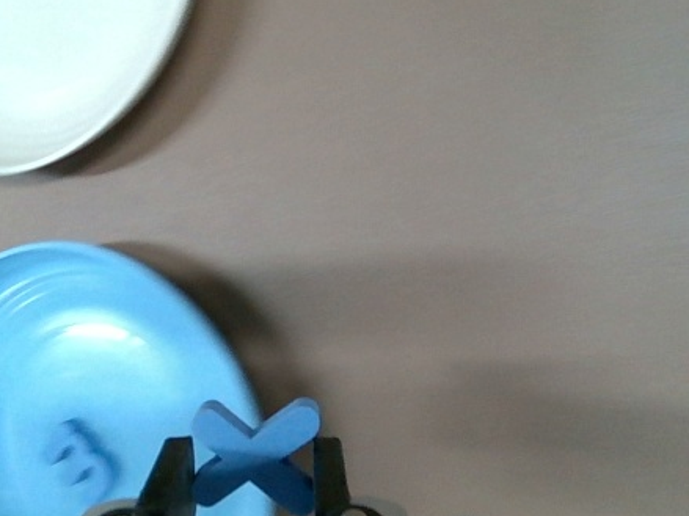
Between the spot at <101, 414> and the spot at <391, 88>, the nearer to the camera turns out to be the spot at <391, 88>.
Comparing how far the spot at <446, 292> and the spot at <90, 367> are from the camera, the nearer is the spot at <446, 292>.
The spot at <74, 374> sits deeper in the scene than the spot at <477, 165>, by 4.9 centimeters.
